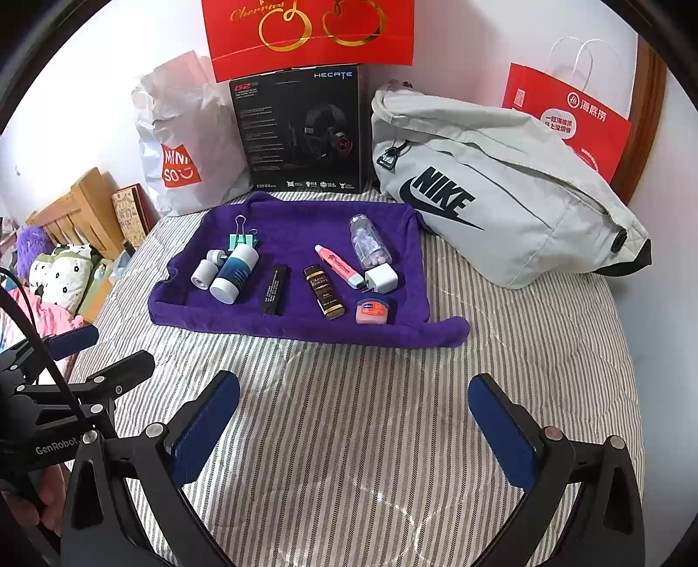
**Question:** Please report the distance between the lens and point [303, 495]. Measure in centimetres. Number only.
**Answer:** 18.8

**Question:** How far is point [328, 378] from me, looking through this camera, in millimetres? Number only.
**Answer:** 261

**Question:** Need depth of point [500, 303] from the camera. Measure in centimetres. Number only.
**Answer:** 30.8

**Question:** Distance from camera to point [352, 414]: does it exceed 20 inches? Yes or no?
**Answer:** No

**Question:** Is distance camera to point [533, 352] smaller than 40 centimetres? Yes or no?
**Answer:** Yes

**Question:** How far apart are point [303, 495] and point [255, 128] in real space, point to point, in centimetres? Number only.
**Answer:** 50.5

